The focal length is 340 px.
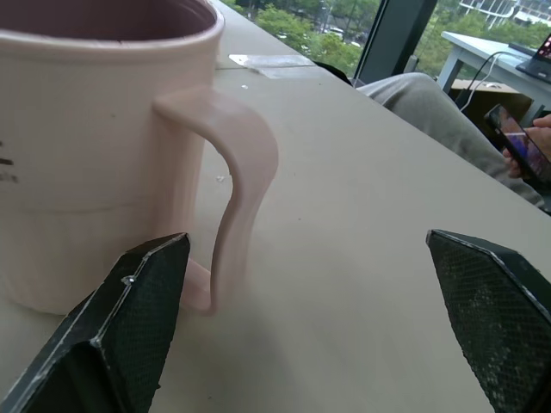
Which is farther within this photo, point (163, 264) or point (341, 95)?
point (341, 95)

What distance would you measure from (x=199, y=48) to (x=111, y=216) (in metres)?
0.05

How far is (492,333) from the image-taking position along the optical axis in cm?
7.2

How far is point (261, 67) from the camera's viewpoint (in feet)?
1.23

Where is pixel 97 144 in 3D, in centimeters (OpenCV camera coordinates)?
(-4.1, -1.4, 7.9)

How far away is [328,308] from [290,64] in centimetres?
33.5

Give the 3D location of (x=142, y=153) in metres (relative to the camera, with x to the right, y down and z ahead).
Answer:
(-0.033, -0.013, 0.086)

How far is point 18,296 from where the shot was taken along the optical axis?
11.4 cm

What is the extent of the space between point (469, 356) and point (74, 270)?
106mm

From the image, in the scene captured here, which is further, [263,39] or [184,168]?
[263,39]

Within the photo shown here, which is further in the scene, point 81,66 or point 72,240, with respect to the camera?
point 72,240

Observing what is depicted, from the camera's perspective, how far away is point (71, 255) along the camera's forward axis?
95mm

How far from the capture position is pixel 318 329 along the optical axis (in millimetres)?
136

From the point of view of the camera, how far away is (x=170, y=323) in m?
0.08

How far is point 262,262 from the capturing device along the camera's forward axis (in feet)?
0.51

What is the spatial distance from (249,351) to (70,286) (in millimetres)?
63

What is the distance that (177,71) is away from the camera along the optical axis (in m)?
0.08

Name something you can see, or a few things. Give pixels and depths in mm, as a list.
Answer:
- handle (242, 176): 81 mm
